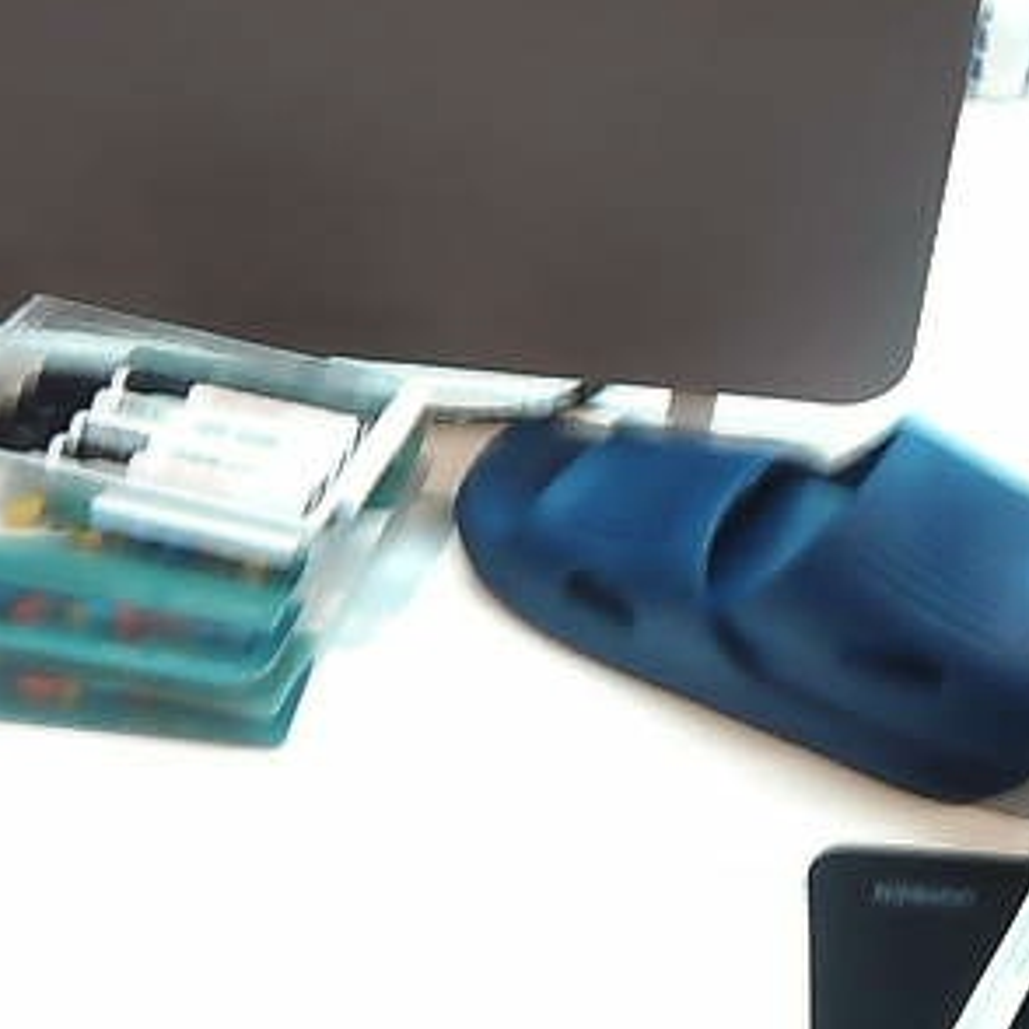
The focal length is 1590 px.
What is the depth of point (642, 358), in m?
0.747
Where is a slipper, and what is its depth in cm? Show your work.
Position in the image: (953, 635)
Opposite edges: (779, 734), (908, 428)
Size in pixels = sqrt((908 - 779)^2 + (734 - 428)^2) = 332 px
Real size: about 12.9 cm
Distance = focal length * real size / size in pixels = 1590 * 12.9 / 332 = 61.8 cm
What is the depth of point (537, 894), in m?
0.566
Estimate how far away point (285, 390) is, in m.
0.645
